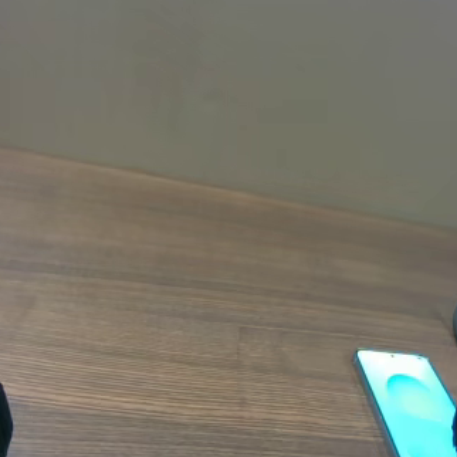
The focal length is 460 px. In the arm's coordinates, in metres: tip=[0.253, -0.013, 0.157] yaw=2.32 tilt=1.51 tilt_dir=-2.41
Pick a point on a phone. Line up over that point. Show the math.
Phone: pixel (409, 393)
Spot straight below the gripper: below the picture
Offset right in the picture ≈ 0.179 m
Offset up in the picture ≈ 0.189 m
Picture right, in the arm's axes = (cos(yaw), sin(yaw)) = (cos(2.32), sin(2.32)) = (-0.681, 0.732)
Picture up, in the arm's axes = (-sin(yaw), cos(yaw)) = (-0.732, -0.681)
Move = offset right × picture right + offset up × picture up = 0.179 × (-0.681, 0.732) + 0.189 × (-0.732, -0.681) = (-0.260, 0.002) m
Goal = tip + move = (0.253, -0.013) + (-0.260, 0.002) = (-0.007, -0.011) m
Length of the move = √((-0.260)² + 0.002²) = 0.260 m
Lined up already (within 0.02 m)? 0.260 ≥ 0.02, so no
